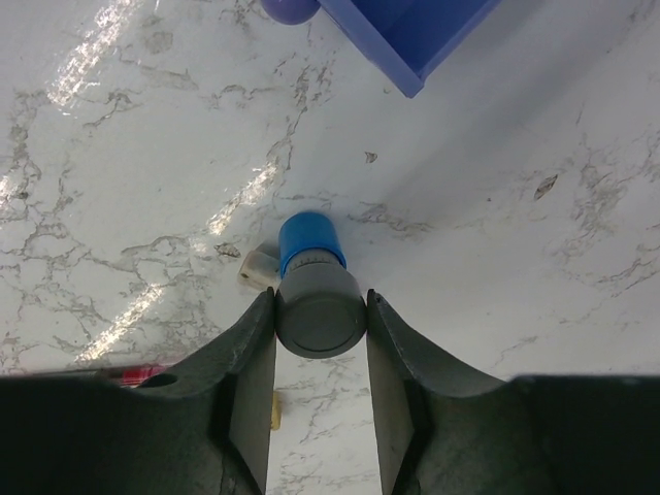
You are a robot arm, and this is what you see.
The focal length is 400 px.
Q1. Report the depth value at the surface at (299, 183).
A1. 18.1 cm

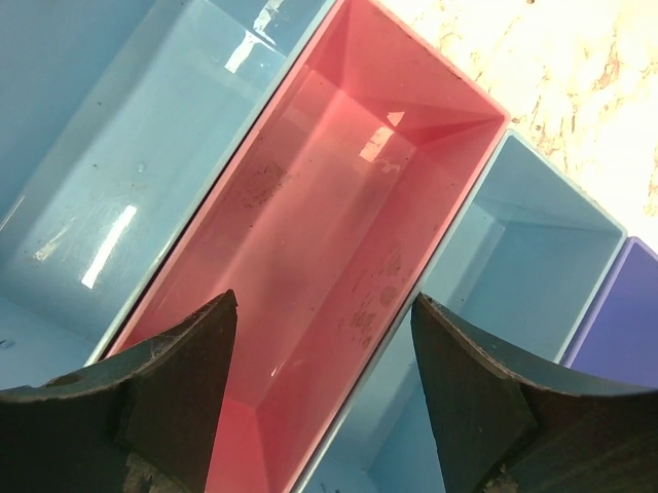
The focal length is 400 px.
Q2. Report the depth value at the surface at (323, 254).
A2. 20.3 cm

